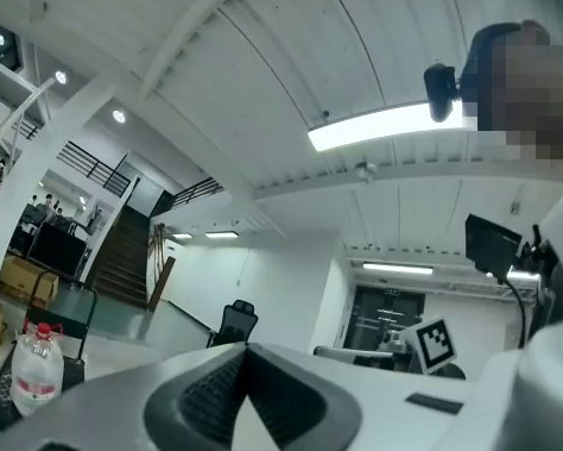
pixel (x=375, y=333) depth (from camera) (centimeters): 405.3
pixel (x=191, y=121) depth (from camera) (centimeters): 194.2
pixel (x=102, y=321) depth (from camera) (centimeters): 131.4
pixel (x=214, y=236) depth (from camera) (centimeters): 423.5
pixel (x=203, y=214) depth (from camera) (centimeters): 392.2
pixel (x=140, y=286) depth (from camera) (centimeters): 319.1
